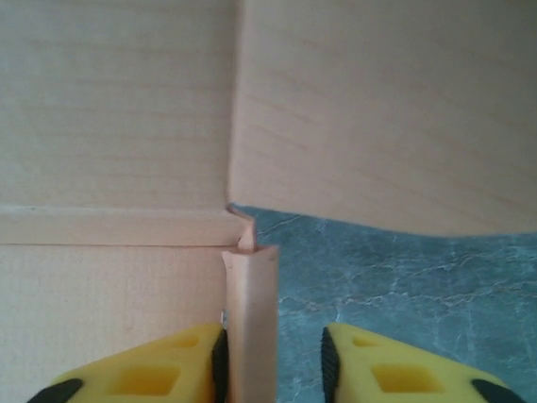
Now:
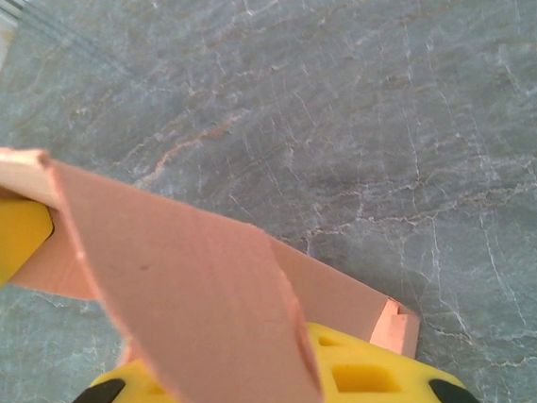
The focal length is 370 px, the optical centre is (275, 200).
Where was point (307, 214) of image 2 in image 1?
[338, 281]
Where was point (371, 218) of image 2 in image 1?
[405, 294]
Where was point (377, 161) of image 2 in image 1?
[412, 238]
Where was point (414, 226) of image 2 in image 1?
[449, 308]
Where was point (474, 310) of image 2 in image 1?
hidden
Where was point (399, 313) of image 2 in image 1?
hidden
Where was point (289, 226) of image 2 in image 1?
[318, 290]
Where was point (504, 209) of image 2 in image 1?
out of view
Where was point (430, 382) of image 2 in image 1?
on the gripper
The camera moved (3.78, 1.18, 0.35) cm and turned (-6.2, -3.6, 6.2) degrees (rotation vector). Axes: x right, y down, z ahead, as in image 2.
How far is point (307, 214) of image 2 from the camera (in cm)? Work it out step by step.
Same point in image 1: (338, 281)
Lens distortion: small
With the camera's turn undone = (338, 281) rotated by (6.2, 3.6, -6.2) degrees = (367, 232)
Parallax in x = 367 - 307 = 60 px
Pixels from centre = 367 - 275 = 92 px
Depth = (focal length * move right - pixels from centre * move ahead) / parallax = (370 * 3.78 - 92 * 0.35) / 60 = (1398.6 - 32.2) / 60 = 1366.4 / 60 = 22.8 cm
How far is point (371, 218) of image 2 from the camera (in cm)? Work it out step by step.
Same point in image 1: (405, 294)
Lens distortion: small
With the camera's turn undone = (405, 294) rotated by (6.2, 3.6, -6.2) degrees = (436, 238)
Parallax in x = 436 - 371 = 65 px
Pixels from centre = 436 - 275 = 161 px
Depth = (focal length * move right - pixels from centre * move ahead) / parallax = (370 * 3.78 - 161 * 0.35) / 65 = (1398.6 - 56.35) / 65 = 1342.25 / 65 = 20.6 cm
